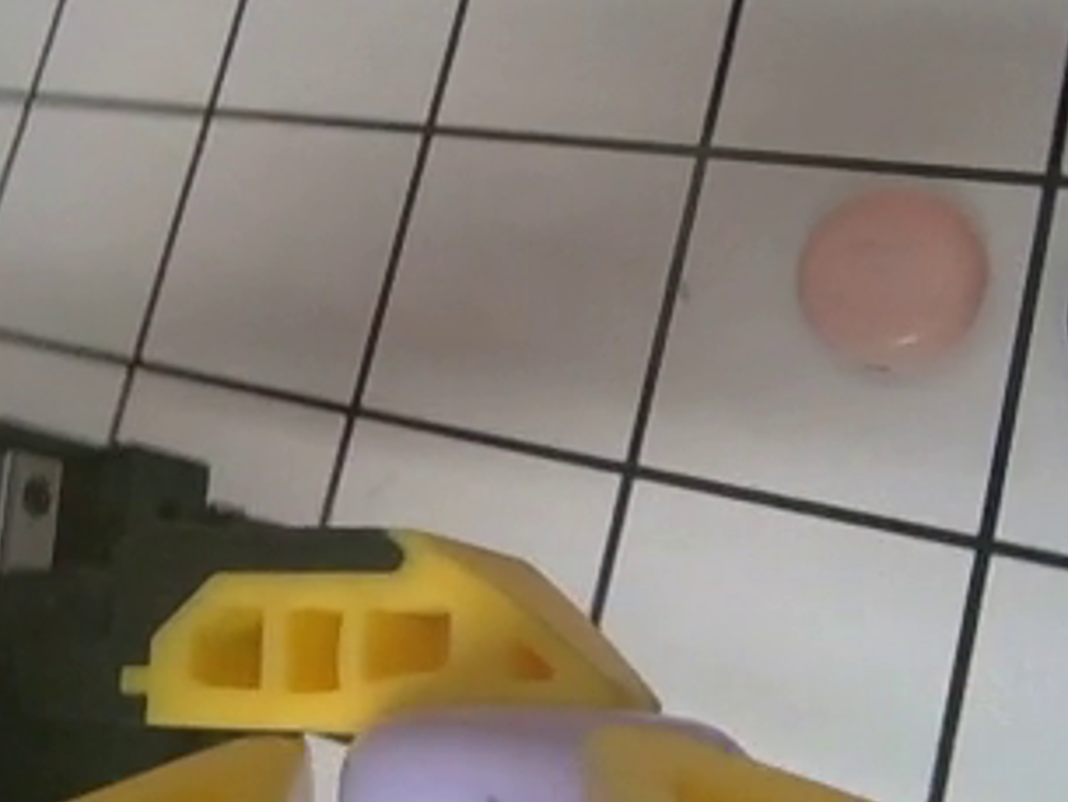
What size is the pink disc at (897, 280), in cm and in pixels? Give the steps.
True size ≈ 4.7 cm
Endpoints: (800, 280), (985, 280)
Apparent size = 985 - 800 = 185 px
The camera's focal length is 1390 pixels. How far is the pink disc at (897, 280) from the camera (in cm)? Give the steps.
Distance from the camera = focal length · true size / apparent size = 1390 · 4.7 / 185 = 35.3 cm
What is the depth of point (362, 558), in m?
0.178
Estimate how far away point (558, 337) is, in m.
0.432
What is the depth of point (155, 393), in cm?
50.5
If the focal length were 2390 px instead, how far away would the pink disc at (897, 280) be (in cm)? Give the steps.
Distance from the camera = focal length · true size / apparent size = 2390 · 4.7 / 185 = 60.7 cm
